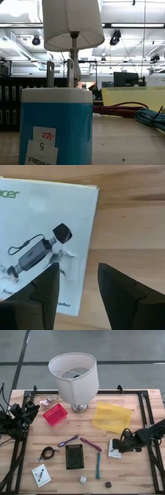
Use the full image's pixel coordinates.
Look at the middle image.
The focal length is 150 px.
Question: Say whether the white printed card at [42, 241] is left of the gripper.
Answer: yes

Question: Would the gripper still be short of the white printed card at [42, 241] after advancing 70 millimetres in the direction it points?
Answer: no

